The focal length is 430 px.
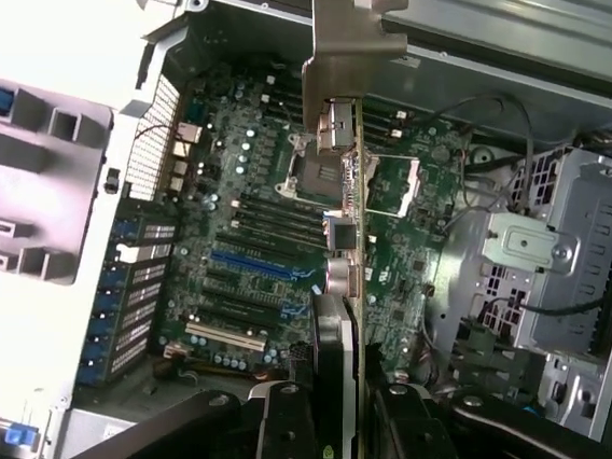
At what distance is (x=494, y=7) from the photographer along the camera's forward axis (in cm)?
48.8

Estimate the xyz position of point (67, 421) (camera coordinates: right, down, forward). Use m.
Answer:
(-0.180, 0.145, 0.317)

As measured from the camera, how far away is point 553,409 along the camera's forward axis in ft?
1.230

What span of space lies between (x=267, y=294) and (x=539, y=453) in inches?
15.46

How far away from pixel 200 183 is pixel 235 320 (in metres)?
0.153

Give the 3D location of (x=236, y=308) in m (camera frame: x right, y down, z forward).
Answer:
(-0.076, 0.087, 0.463)

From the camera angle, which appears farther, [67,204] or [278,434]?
[67,204]

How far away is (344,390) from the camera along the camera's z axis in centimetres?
12.2

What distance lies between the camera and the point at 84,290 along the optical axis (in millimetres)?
313

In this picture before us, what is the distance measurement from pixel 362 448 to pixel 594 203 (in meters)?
0.375

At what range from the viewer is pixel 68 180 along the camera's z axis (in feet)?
1.569

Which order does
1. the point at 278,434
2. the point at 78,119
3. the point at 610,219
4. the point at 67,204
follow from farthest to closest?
the point at 67,204, the point at 78,119, the point at 610,219, the point at 278,434

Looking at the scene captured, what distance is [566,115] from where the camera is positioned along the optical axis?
369 mm

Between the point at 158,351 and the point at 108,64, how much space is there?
0.328 m

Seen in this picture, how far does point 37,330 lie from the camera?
1.580 ft

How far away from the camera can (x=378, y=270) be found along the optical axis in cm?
46.4

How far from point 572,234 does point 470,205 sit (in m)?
0.106

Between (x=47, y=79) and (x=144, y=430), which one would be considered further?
(x=47, y=79)

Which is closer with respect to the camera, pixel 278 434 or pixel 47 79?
pixel 278 434

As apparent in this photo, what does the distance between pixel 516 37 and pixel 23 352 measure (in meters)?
0.674

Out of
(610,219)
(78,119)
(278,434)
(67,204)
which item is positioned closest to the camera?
(278,434)

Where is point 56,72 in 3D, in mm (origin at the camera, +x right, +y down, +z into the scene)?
(-284, -178, 483)

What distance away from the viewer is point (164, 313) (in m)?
0.464
